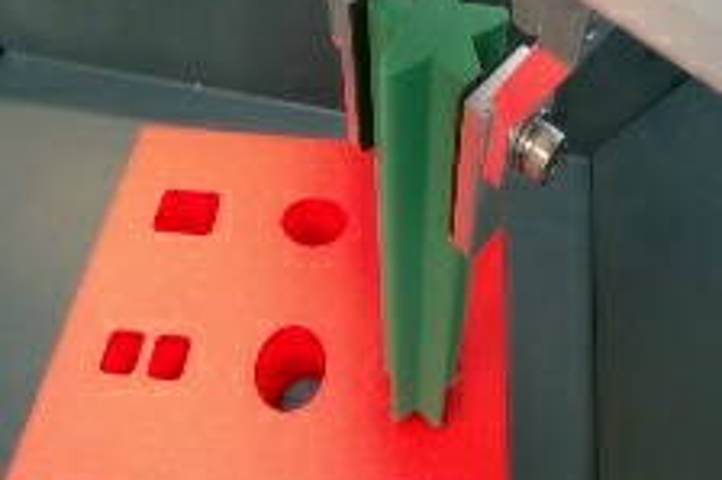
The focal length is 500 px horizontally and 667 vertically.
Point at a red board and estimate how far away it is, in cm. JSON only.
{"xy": [224, 272], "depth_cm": 27.5}
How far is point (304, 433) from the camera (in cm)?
23.8
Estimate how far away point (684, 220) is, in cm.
29.1
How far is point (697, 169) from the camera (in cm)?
29.6
